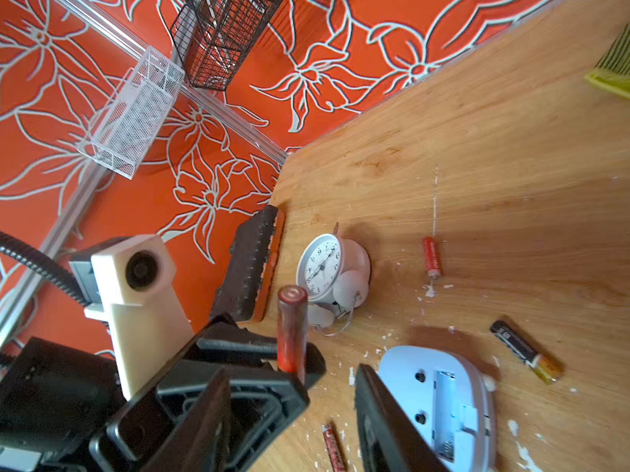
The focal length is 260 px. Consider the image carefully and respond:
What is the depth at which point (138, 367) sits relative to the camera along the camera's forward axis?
0.15 metres

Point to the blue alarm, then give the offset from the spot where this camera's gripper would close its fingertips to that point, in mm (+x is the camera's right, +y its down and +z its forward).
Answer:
(437,392), offset (110, 75, 140)

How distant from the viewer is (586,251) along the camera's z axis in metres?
0.23

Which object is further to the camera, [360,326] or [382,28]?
[382,28]

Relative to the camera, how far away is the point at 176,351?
161 millimetres

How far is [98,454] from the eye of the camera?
0.428ft

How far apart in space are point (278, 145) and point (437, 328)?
2.409 ft

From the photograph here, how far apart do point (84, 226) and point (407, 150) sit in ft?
2.34

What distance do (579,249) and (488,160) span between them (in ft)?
0.44

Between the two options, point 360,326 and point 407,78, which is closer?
point 360,326

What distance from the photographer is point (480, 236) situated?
0.980ft

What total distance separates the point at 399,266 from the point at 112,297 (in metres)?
0.31

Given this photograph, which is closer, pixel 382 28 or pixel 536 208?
pixel 536 208

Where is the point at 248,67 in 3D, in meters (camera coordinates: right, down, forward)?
(-0.166, -0.387, 0.632)

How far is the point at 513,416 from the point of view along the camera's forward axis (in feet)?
0.73

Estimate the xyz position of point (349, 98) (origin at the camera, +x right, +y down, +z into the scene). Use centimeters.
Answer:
(7.7, -29.9, 61.9)

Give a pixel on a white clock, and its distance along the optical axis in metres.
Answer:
[323,262], 0.406 metres

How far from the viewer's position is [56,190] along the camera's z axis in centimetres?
55.2

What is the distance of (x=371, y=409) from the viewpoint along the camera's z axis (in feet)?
0.26
